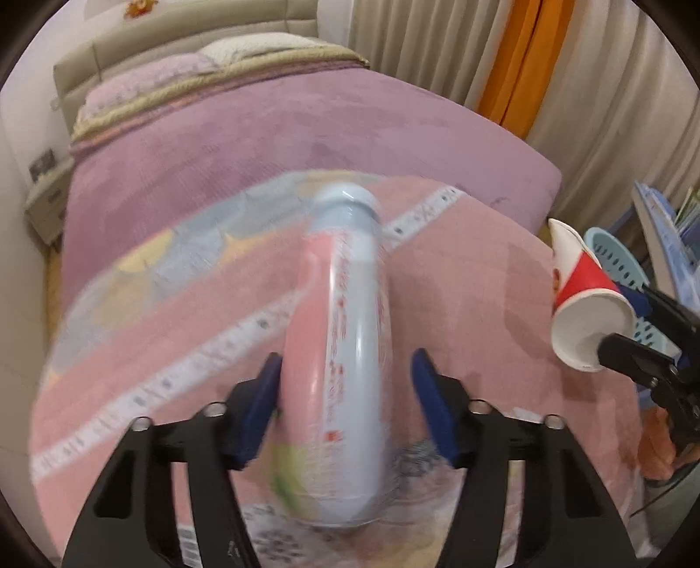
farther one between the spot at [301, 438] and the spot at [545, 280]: The spot at [545, 280].
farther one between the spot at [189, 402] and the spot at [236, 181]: The spot at [236, 181].
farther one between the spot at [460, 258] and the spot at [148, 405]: The spot at [460, 258].
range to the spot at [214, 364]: 5 inches.
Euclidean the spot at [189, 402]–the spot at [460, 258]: 8 inches.
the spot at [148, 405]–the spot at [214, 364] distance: 2 inches.
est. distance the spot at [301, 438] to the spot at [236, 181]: 22 inches.
